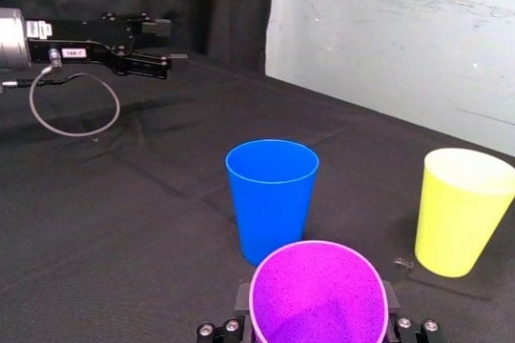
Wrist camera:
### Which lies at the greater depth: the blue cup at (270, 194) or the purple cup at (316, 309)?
The blue cup

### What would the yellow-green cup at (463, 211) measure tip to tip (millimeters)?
Approximately 95 mm

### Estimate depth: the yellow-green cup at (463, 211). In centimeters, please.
Approximately 24.3 cm

